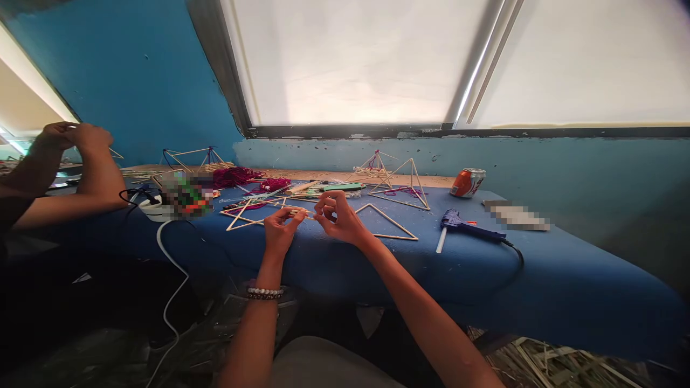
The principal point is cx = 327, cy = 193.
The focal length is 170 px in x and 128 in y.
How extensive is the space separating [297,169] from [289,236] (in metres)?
0.727

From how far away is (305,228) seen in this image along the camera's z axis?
15.63 inches

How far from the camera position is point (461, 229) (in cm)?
36.9

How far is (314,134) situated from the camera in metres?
0.845

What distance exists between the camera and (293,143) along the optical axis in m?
0.893

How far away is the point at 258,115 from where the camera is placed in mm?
844

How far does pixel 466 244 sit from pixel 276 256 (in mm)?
371

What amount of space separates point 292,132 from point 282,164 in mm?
240

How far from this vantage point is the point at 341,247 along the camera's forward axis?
39.5 cm

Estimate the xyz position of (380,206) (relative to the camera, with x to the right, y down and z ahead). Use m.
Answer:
(0.155, 0.049, 0.503)

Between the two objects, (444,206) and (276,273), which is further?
(444,206)

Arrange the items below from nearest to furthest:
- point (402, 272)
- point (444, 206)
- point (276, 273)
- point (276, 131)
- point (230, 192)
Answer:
point (402, 272) → point (276, 273) → point (444, 206) → point (230, 192) → point (276, 131)

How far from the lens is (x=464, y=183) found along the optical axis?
53.3 cm

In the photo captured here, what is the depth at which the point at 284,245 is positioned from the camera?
1.059 feet

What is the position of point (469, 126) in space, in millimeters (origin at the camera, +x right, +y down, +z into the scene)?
(578, -365, 694)

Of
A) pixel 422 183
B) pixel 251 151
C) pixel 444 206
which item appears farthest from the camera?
pixel 251 151

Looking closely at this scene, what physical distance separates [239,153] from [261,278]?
952 mm

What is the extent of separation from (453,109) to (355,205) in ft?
2.195

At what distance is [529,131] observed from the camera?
65.9 cm

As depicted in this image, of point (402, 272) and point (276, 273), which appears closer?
point (402, 272)

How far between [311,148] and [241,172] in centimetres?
37.5

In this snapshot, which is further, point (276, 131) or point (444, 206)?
point (276, 131)

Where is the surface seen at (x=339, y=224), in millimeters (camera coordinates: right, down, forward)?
(21, 69, 296)
